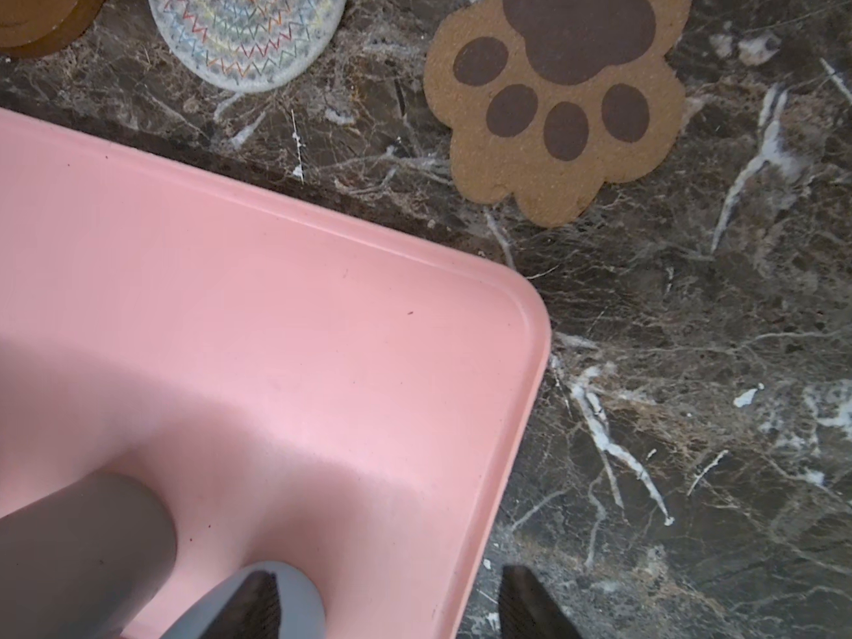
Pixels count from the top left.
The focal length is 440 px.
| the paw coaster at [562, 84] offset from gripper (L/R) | 7.8cm right |
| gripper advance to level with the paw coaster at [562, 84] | 16.7cm |
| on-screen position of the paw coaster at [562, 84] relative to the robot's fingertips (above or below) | above |
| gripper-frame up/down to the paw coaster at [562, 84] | 9.8cm up |
